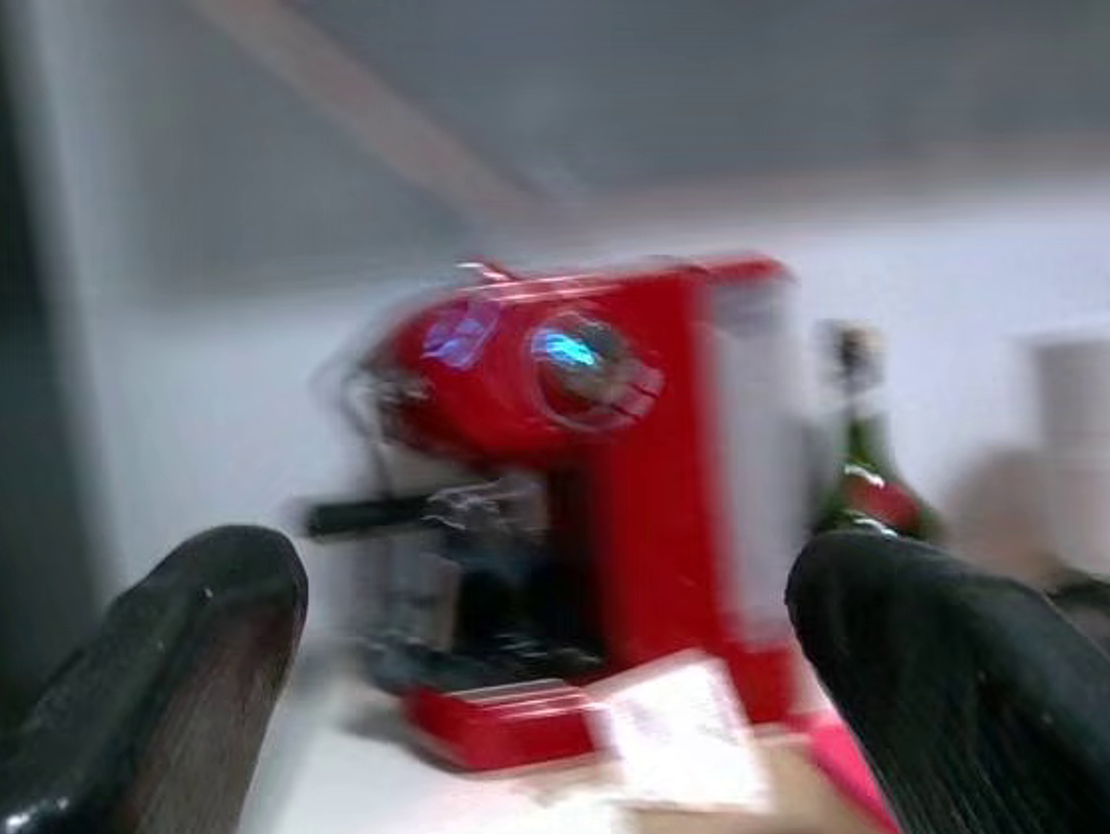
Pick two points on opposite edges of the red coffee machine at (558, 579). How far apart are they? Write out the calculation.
Physical size: about 26.6 cm
Edges: (549, 275), (564, 757)
Size in the image = sqrt((564 - 549)^2 + (757 - 275)^2) = 482 px
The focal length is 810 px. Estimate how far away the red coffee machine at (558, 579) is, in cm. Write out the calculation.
Depth = focal length * physical size / size in the image = 810 * 26.6 / 482 = 44.7 cm
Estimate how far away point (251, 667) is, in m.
0.08
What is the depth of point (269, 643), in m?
0.09
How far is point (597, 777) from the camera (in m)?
0.42
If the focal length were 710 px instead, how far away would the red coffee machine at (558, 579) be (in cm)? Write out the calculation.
Depth = focal length * physical size / size in the image = 710 * 26.6 / 482 = 39.2 cm
